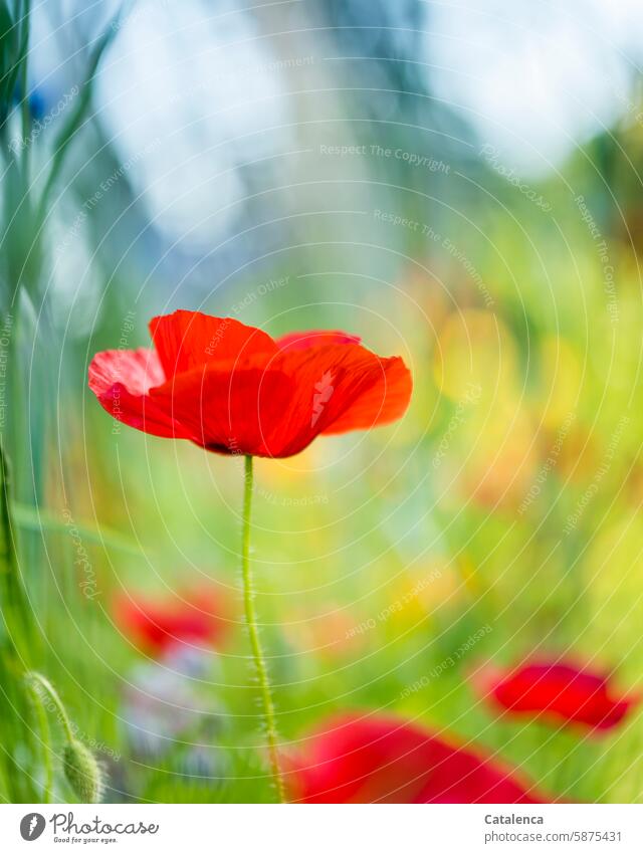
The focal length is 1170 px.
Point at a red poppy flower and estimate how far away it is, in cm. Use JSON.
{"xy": [246, 386], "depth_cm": 24.4}
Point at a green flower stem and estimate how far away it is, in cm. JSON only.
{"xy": [256, 637], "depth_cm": 28.6}
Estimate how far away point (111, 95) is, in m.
0.318
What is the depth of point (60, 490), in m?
0.304
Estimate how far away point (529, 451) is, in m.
0.317
